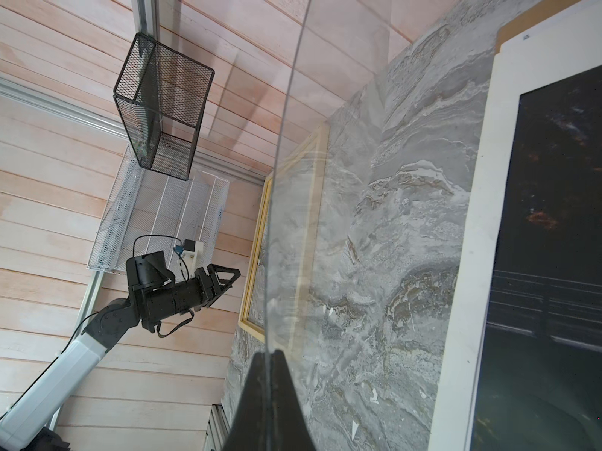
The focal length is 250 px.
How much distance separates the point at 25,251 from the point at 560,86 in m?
1.049

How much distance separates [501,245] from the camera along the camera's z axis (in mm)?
224

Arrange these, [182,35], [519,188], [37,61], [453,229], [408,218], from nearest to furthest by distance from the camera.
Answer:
[519,188]
[453,229]
[408,218]
[182,35]
[37,61]

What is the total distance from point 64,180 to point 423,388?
37.28 inches

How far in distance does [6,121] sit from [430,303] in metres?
1.075

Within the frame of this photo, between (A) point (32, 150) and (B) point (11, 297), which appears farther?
(A) point (32, 150)

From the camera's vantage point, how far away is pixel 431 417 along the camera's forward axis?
0.239 metres

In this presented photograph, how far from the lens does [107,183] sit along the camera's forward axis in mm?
710

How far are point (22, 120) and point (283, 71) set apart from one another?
2.571 ft

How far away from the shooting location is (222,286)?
52.4cm

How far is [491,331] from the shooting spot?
0.215 meters

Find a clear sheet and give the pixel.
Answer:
[290,234]

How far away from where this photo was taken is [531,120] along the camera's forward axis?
0.746 ft

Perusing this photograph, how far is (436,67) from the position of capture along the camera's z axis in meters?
0.332

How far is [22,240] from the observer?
0.603 metres

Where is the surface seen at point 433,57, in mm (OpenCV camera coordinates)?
(163, -198, 339)

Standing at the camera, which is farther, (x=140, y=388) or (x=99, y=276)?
(x=140, y=388)

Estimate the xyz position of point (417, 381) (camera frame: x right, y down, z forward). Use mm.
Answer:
(106, 138, 257)

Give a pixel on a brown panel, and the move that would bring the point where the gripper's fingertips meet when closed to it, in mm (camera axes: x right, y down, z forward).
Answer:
(532, 23), offset (212, -213, 152)
